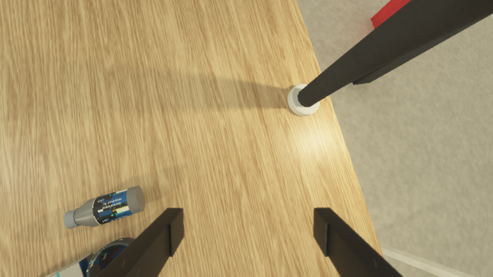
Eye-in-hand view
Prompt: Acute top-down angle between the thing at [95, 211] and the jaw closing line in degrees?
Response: 17 deg.

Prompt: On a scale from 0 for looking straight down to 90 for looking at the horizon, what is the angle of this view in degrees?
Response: 19 deg.

